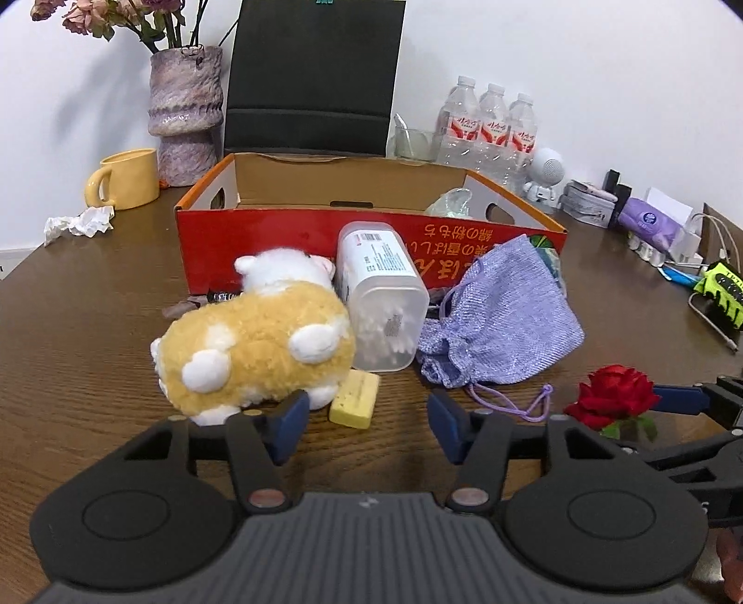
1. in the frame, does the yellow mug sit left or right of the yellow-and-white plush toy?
left
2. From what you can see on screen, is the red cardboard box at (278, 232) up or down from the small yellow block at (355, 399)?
up
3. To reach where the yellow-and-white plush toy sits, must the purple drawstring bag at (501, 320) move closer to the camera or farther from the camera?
closer
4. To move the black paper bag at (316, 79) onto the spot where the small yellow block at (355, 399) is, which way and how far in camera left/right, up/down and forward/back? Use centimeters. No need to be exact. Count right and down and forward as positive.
+7, +39, -25
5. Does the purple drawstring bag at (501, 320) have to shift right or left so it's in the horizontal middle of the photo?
left
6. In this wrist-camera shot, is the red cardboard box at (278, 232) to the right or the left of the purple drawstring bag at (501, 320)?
left
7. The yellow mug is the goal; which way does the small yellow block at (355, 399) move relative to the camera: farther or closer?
farther
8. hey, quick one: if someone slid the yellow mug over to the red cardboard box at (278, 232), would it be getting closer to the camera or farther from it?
closer
